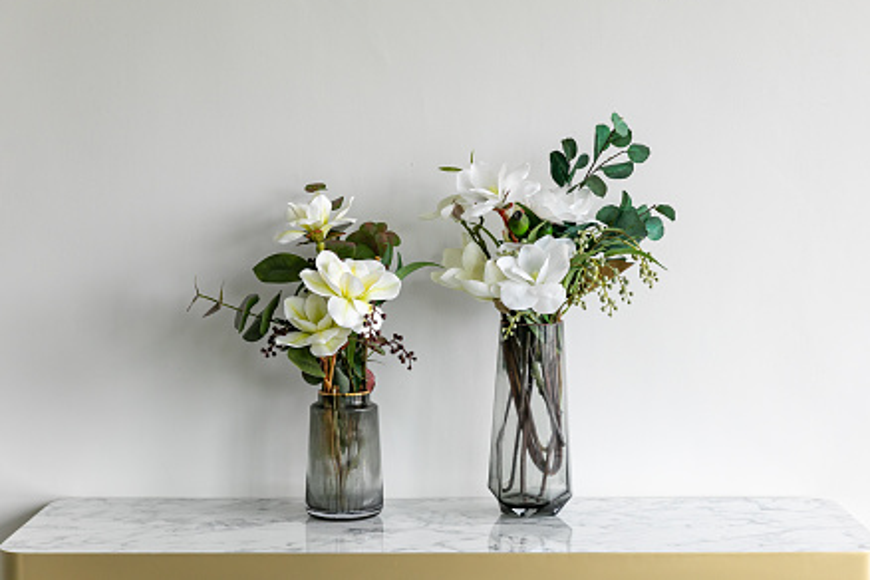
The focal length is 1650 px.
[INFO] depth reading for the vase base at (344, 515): 2.42 m
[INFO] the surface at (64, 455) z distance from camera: 2.56 m
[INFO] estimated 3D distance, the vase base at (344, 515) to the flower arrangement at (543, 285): 0.45 m
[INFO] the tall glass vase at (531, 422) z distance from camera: 2.43 m
